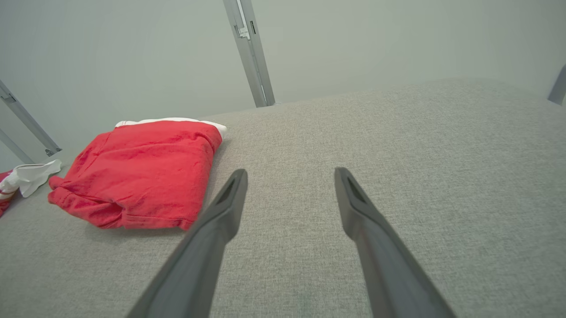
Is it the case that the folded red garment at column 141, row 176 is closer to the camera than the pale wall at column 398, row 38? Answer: Yes.
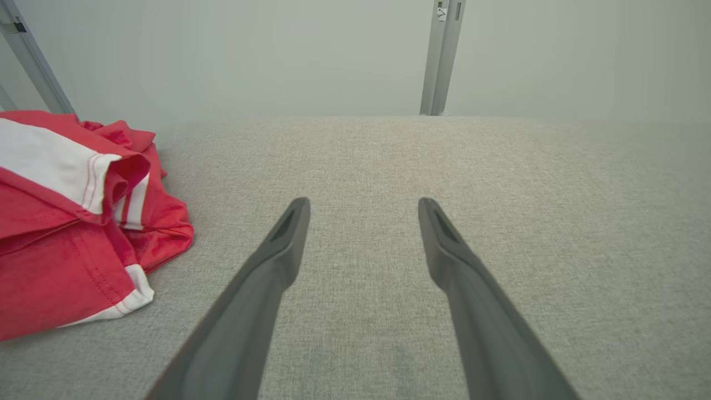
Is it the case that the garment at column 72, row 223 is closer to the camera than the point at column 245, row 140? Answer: Yes.
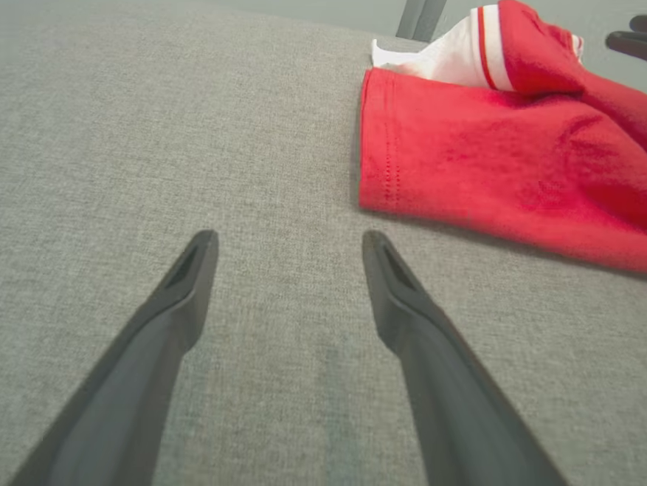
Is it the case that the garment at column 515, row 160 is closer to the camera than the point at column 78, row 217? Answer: No.
